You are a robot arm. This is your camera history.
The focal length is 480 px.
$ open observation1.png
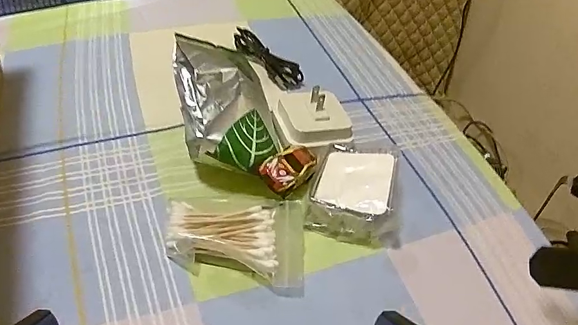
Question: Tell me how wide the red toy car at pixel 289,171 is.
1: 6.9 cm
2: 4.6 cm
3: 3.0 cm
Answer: 3

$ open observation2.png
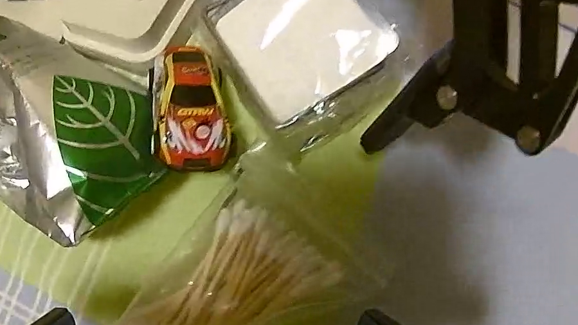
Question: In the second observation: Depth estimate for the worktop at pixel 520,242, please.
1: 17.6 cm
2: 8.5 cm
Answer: 1

